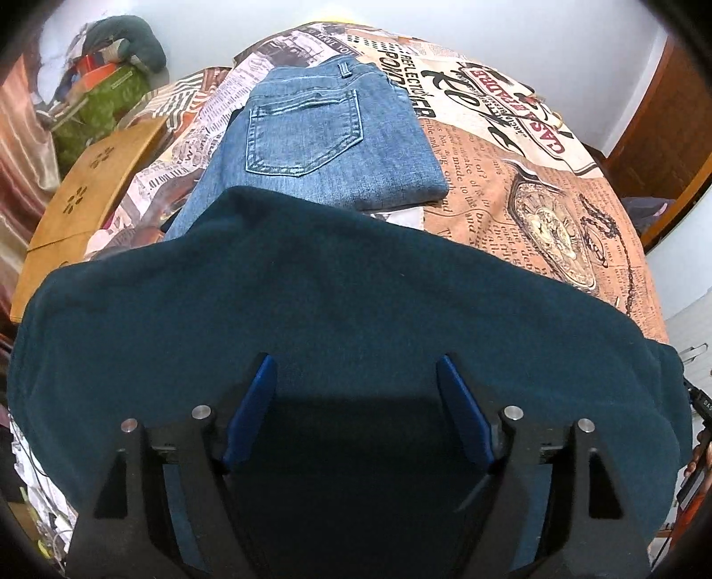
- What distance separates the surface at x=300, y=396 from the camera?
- 10.8cm
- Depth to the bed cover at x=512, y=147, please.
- 28.5cm
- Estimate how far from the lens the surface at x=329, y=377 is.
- 11.0cm
